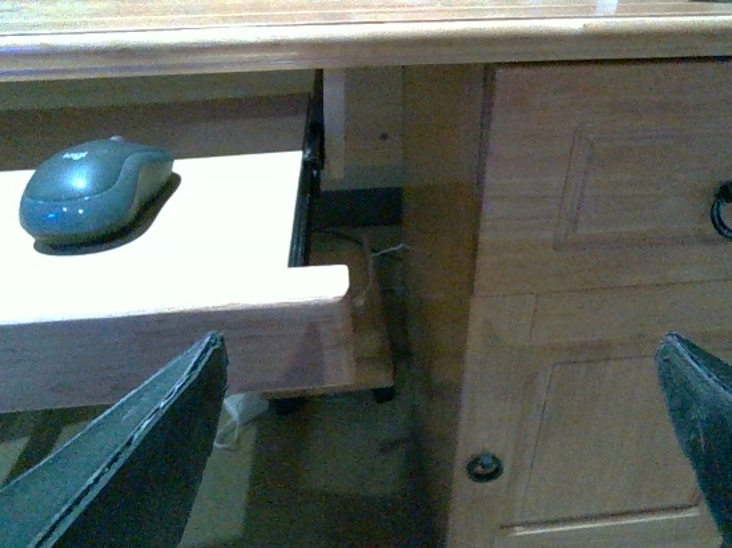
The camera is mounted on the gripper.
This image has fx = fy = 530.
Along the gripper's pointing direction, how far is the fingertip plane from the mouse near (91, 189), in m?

Around 0.151 meters

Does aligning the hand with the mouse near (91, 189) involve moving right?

Nope

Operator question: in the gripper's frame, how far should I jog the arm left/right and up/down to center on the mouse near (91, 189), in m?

Left by 0.152 meters, down by 0.037 meters

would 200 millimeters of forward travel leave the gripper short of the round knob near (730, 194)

Yep

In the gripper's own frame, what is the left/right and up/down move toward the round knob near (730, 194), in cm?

Right by 24.3 centimeters, down by 10.2 centimeters

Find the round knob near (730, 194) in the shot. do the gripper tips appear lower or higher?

Lower

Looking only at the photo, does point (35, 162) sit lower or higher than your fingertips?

Higher

